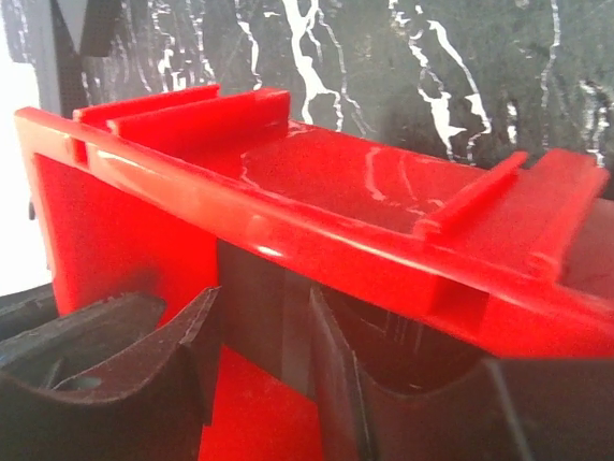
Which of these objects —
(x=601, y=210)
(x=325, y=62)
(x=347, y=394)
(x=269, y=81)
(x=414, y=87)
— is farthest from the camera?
(x=269, y=81)

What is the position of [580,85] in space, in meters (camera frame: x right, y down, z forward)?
(0.074, -0.039, 0.132)

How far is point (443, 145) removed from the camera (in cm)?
16.6

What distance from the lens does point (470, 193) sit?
0.094 meters

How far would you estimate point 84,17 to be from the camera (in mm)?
359

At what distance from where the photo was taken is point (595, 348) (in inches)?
2.46

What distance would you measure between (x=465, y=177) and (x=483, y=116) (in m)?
0.042

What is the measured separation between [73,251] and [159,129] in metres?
0.053

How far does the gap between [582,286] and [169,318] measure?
0.145 m

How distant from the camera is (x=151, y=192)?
9.5 centimetres

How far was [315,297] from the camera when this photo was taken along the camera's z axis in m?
0.129

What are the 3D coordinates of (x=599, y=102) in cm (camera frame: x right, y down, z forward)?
(7.7, -3.4, 13.0)

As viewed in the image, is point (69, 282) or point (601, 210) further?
point (69, 282)

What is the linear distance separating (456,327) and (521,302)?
1.0 centimetres

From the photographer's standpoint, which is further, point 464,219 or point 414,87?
point 414,87

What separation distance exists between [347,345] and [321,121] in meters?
0.137

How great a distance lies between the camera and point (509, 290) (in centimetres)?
6.7

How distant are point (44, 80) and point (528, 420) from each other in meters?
0.577

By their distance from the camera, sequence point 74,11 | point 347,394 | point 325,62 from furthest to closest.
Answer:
point 74,11, point 325,62, point 347,394

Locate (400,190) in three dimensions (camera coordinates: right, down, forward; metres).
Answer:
(0.022, -0.009, 0.112)

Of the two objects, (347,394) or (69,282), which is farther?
(69,282)

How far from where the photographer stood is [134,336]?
154mm

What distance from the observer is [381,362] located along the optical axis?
85 mm
